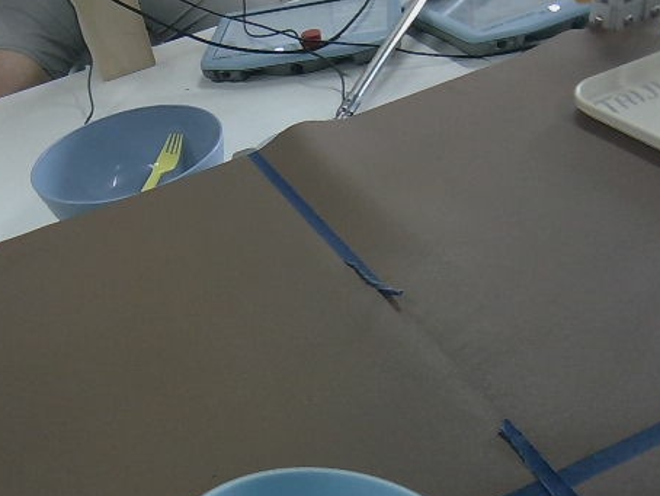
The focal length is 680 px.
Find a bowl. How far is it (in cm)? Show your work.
Pixel: (99, 165)
Edges: (33, 187), (217, 120)
Apparent size = √((217 - 33)² + (187 - 120)²) = 196 px
Actual size ≈ 19.5 cm
Distance from the camera = focal length · actual size / apparent size = 680 · 19.5 / 196 = 67.7 cm
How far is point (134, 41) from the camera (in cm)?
106.9
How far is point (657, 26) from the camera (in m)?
0.628
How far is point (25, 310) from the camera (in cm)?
49.0
